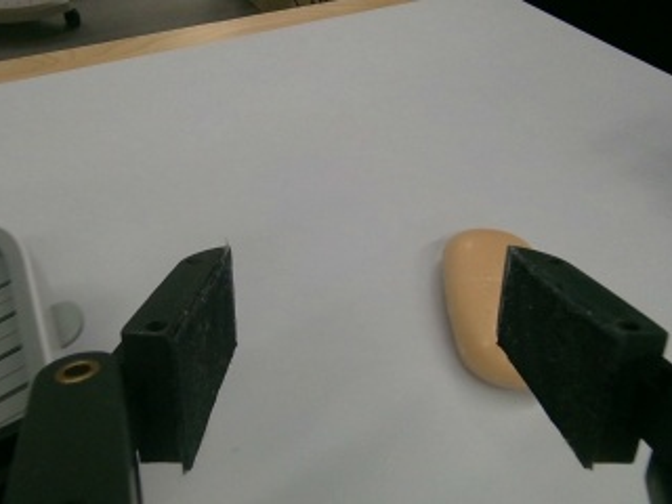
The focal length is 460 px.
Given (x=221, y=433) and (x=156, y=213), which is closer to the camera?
(x=221, y=433)

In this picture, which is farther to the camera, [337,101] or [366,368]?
[337,101]

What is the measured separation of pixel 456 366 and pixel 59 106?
33.2 centimetres

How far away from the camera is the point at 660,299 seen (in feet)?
0.86

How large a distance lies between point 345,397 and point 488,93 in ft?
1.02

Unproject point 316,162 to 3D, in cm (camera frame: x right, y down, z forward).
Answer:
(-1.4, -6.2, 31.5)

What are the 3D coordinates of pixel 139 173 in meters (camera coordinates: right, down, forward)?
(-0.128, -0.051, 0.291)

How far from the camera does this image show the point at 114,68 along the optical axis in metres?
0.37

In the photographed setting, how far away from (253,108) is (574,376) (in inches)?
12.72

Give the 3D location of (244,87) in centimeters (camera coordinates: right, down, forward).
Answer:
(-7.6, -13.6, 37.2)

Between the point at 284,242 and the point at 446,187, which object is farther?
the point at 446,187

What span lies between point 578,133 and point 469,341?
24.7 cm

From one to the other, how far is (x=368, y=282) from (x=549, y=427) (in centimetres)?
10.9

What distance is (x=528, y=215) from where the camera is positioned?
300mm

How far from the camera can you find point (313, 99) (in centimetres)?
36.8

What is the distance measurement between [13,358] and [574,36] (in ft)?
1.89

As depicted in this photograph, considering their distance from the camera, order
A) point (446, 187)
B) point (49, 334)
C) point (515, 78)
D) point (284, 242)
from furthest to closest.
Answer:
point (515, 78) → point (446, 187) → point (284, 242) → point (49, 334)

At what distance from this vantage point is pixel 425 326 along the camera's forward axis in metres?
0.23

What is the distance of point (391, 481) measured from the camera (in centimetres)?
18.5

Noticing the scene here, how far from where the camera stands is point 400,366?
220 millimetres

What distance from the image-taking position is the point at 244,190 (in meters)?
0.29

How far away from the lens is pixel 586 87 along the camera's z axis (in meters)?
0.43

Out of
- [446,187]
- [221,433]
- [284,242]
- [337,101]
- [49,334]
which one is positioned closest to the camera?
[49,334]
